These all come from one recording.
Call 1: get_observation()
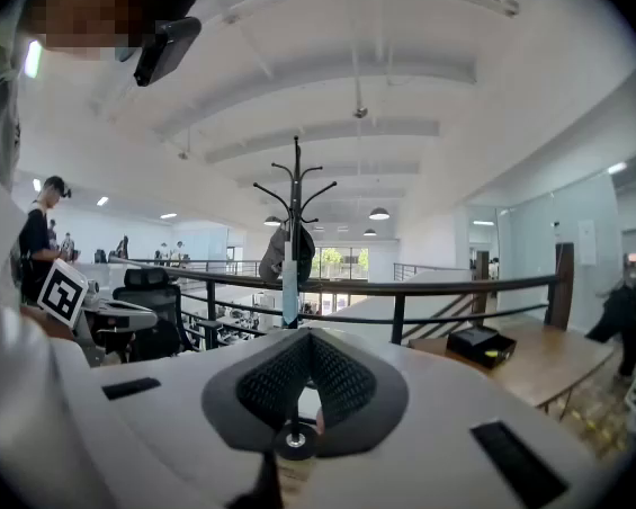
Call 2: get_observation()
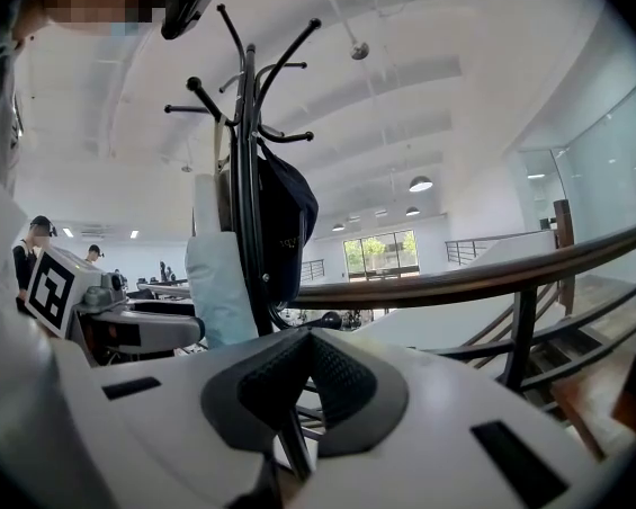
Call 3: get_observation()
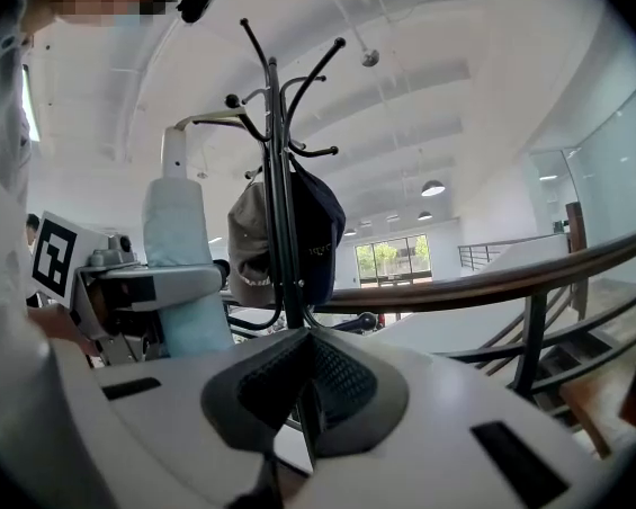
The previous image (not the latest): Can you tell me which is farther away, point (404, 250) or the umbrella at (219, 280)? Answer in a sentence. Of the two, point (404, 250) and the umbrella at (219, 280), the farther is point (404, 250).
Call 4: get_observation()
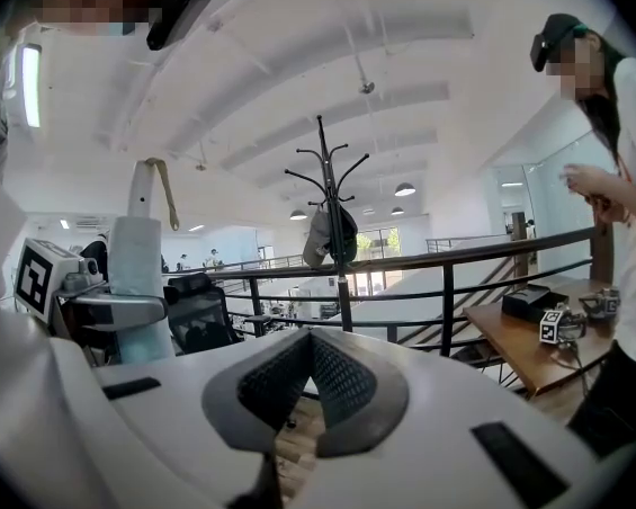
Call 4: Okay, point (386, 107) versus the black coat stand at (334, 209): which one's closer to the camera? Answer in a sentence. Looking at point (386, 107) and the black coat stand at (334, 209), the camera sits closer to the black coat stand at (334, 209).
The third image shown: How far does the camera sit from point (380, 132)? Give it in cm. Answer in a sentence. By my estimate, point (380, 132) is 304 centimetres from the camera.
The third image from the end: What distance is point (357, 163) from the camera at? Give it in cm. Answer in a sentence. The z-distance from the camera to point (357, 163) is 418 centimetres.
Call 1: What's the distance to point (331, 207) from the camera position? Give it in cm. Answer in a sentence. Looking through the camera, point (331, 207) is about 615 centimetres away.
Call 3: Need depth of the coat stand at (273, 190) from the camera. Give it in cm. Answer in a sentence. The camera sees the coat stand at (273, 190) at a depth of 29 centimetres.
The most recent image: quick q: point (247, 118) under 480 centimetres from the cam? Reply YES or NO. YES
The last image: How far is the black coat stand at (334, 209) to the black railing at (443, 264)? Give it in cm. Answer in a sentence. The black coat stand at (334, 209) and the black railing at (443, 264) sit about 72 centimetres from each other.
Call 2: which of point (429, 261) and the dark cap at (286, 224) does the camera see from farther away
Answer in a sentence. Of the pair point (429, 261) and the dark cap at (286, 224), the one farther out is point (429, 261).
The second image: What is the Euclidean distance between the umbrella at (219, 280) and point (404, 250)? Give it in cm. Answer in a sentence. The distance from the umbrella at (219, 280) to point (404, 250) is 626 centimetres.
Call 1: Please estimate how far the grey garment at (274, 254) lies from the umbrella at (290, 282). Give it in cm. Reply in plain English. Straight-line distance, the grey garment at (274, 254) to the umbrella at (290, 282): 17 centimetres.
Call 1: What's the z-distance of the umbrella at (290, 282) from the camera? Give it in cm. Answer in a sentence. The camera sees the umbrella at (290, 282) at a depth of 70 centimetres.
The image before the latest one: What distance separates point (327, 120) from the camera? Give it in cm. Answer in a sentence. The range from the camera to point (327, 120) is 275 centimetres.
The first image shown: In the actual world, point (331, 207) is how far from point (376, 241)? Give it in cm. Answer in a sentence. The estimated distance from point (376, 241) to point (331, 207) is 220 centimetres.
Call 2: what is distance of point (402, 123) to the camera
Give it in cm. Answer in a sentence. Point (402, 123) is at a depth of 283 centimetres.
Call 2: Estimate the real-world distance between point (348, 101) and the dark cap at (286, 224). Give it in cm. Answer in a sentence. The 3D distance between point (348, 101) and the dark cap at (286, 224) comes to 349 centimetres.
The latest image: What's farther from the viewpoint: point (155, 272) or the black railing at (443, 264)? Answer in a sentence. Given point (155, 272) and the black railing at (443, 264), the farther one from the lens is the black railing at (443, 264).
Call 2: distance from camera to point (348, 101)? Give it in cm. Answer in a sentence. In camera coordinates, point (348, 101) has a depth of 239 centimetres.
